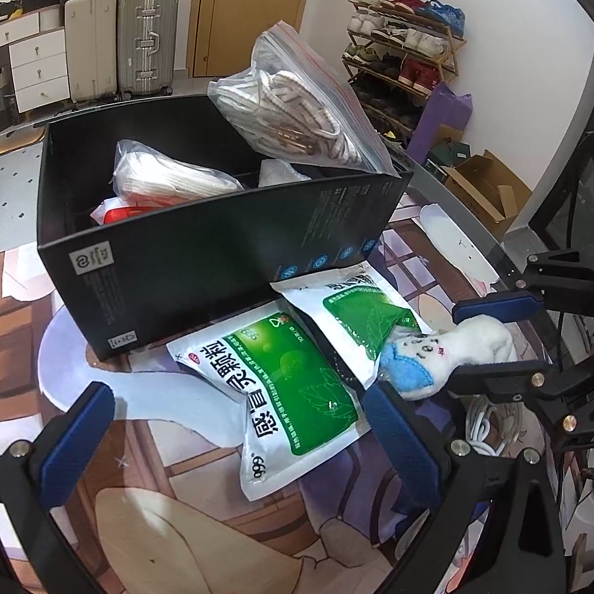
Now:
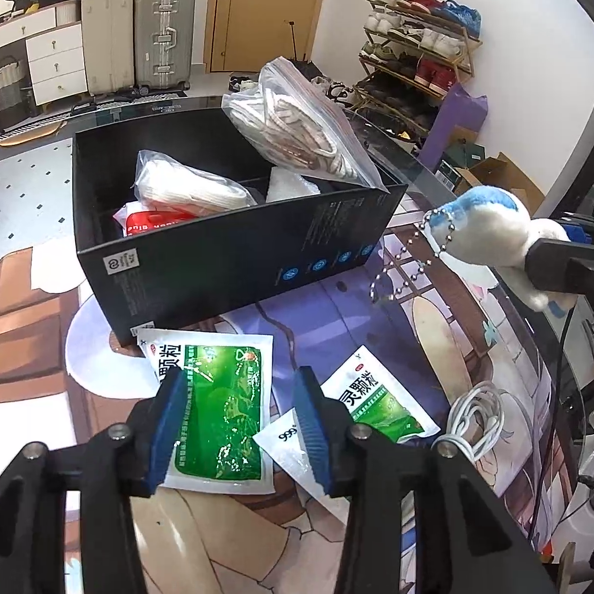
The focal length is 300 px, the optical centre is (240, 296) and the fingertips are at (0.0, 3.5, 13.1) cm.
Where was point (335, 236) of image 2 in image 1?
[339, 228]
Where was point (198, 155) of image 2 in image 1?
[182, 148]
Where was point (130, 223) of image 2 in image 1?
[108, 220]
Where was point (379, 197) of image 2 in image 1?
[385, 185]
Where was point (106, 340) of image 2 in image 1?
[83, 353]
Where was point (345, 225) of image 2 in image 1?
[350, 215]
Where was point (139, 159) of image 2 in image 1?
[117, 150]
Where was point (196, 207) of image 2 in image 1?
[181, 200]
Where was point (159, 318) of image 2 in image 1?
[141, 327]
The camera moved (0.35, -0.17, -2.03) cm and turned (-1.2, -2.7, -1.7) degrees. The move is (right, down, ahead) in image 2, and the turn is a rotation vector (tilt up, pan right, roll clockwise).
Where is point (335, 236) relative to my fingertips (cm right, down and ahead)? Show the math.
Match in image 1: (339, 228)
Lens distortion: small
Corrected for the turn = (339, 228) rotated by (1.2, 2.7, 1.7) degrees = (358, 223)
Disparity in x = 358 − 335 = 23 px
Pixels from centre = 358 − 240 = 118 px
Depth = (focal length × move right − pixels from centre × move ahead) ÷ disparity = (300 × 0.35 − 118 × (-2.03)) ÷ 23 = (105 − (-239.54)) ÷ 23 = 344.54 ÷ 23 = 15.0 cm
Right of the camera ≈ 5.0 cm
Down from the camera ≈ -3.2 cm
From the fingertips = (right, down, depth) − fingertips = (5.0, -3.2, 15.0) − (0.0, 3.5, 13.1) = (5.0, -6.7, 1.9) cm
Would the fingertips close on that exact spot? no
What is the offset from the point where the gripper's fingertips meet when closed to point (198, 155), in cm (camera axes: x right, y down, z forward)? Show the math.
Match in image 1: (182, 148)
Lens distortion: too large to triangulate
Depth by eye ≈ 20.1 cm
Right of the camera ≈ -3.1 cm
Down from the camera ≈ -10.3 cm
From the fingertips = (right, down, depth) − fingertips = (-3.1, -10.3, 20.1) − (0.0, 3.5, 13.1) = (-3.1, -13.8, 7.0) cm
Would the fingertips close on that exact spot? no
